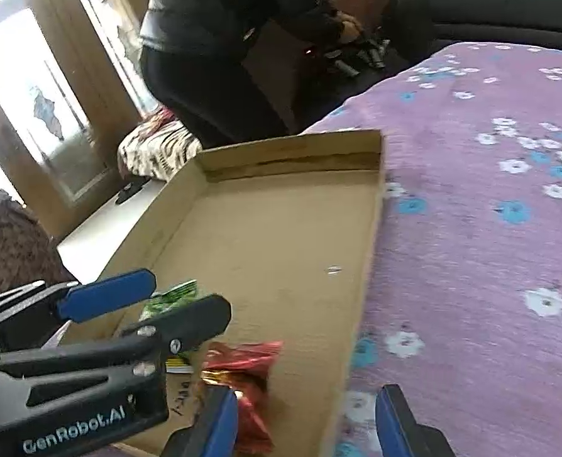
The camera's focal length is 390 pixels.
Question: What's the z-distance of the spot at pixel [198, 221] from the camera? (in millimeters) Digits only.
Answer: 369

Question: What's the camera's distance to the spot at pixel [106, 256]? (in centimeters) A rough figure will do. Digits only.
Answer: 214

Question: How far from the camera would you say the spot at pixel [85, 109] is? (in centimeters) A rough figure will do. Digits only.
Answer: 264

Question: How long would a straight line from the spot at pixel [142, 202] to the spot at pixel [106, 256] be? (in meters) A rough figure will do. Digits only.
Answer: 0.51

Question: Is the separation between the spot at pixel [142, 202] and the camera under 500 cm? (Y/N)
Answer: Y

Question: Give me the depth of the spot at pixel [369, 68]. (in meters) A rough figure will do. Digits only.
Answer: 1.38

